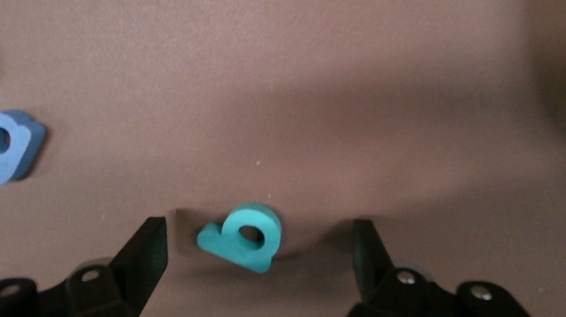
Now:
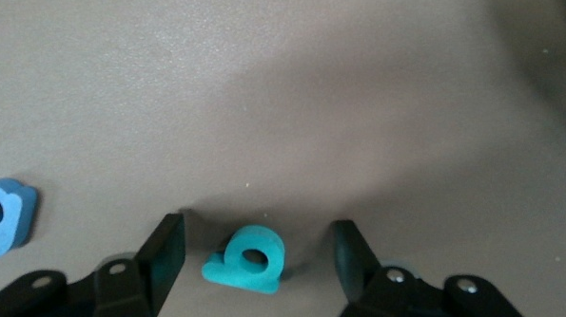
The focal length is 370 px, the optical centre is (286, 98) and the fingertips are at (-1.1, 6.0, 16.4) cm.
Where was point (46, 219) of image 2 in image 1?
[50, 158]
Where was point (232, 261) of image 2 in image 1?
[229, 234]
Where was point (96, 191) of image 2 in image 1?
[106, 140]
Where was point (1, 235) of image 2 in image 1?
[3, 165]
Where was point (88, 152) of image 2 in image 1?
[106, 100]
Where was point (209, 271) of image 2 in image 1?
[205, 240]
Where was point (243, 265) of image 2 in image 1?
[238, 239]
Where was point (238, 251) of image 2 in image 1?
[236, 226]
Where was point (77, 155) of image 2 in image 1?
[94, 101]
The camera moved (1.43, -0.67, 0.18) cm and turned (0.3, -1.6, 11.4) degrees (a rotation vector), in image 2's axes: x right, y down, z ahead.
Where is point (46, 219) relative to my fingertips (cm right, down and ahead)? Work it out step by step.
In image 1: (50, 158)
Lens distortion: small
With the camera's turn undone = (50, 158) rotated by (-0.3, 1.6, -11.4) degrees = (80, 203)
Shift in x = 80 − 46 = 34 px
Pixels from centre = 80 − 286 = -206 px
Depth = (focal length × move right − pixels from centre × move ahead) / shift = (370 × 1.43 − (-206) × 0.18) / 34 = (529.1 − (-37.08)) / 34 = 566.18 / 34 = 16.7 cm
Right of the camera ≈ -11.1 cm
Down from the camera ≈ 5.5 cm
From the fingertips = (right, down, depth) − fingertips = (-11.1, 5.5, 16.7) − (-1.1, 6.0, 16.4) = (-10.0, -0.5, 0.3) cm
If I closed now, would that point be between the fingertips? no
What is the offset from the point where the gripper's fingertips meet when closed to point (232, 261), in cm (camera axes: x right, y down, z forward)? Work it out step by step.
In image 1: (229, 234)
Lens distortion: small
With the camera's turn undone = (229, 234) rotated by (-0.3, 1.6, -11.4) degrees = (267, 243)
Shift in x = 267 − 232 = 35 px
Pixels from centre = 267 − 286 = -19 px
Depth = (focal length × move right − pixels from centre × move ahead) / shift = (370 × 1.43 − (-19) × 0.18) / 35 = (529.1 − (-3.42)) / 35 = 532.52 / 35 = 15.2 cm
Right of the camera = (x − centre x) × depth / focal length = (232 − 286) × 15.2 / 370 = -2.2 cm
Down from the camera = (y − centre y) × depth / focal length = (261 − 98) × 15.2 / 370 = 6.7 cm
From the fingertips = (right, down, depth) − fingertips = (-2.2, 6.7, 15.2) − (-1.1, 6.0, 16.4) = (-1.1, 0.7, -1.2) cm
If I closed now, would that point be between the fingertips? yes
